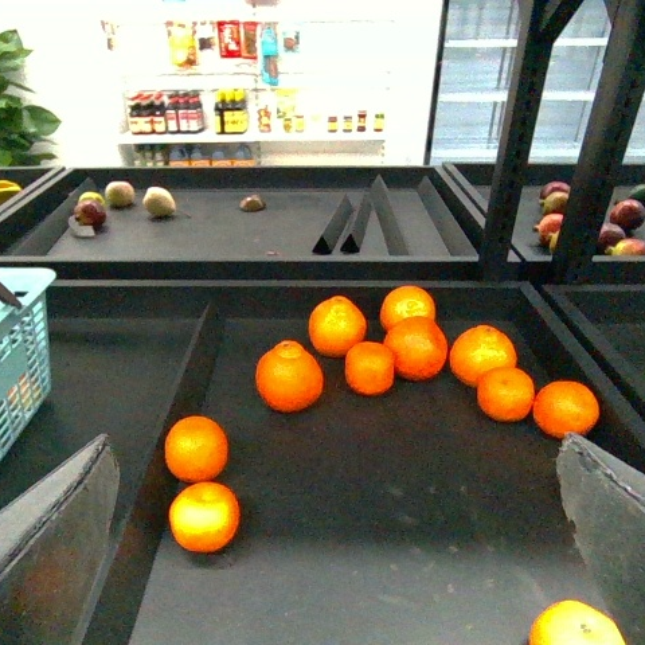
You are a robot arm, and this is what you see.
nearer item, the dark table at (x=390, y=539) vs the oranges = The dark table.
